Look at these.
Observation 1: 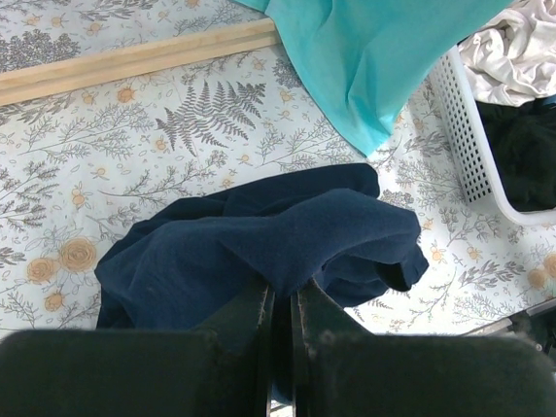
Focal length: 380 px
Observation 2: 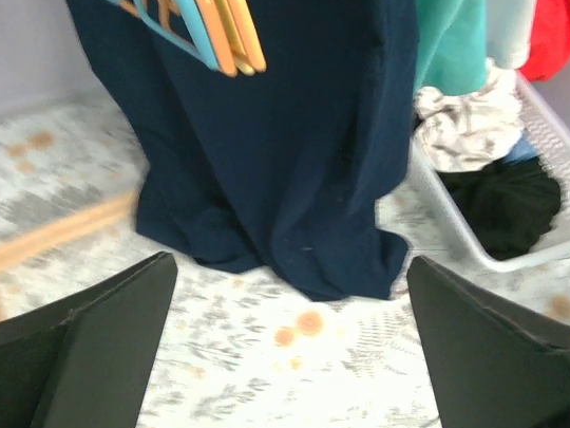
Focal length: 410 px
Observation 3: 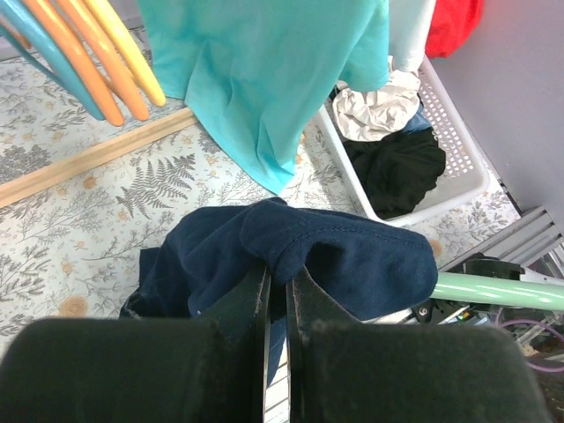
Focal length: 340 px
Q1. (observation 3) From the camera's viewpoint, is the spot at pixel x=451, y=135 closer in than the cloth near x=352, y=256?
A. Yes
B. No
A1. B

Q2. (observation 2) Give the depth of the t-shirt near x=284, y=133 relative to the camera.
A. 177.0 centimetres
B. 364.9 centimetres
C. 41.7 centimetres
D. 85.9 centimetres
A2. C

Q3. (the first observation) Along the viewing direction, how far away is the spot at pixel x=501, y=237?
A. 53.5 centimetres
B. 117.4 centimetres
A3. A

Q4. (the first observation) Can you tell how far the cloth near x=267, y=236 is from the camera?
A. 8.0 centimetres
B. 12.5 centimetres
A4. B

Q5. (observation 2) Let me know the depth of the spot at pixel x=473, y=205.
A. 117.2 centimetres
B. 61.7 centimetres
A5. B

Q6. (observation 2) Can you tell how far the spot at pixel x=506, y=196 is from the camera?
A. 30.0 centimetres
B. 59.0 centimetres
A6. B

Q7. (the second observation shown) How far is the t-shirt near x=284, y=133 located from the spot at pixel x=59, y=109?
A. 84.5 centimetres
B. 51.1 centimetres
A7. B

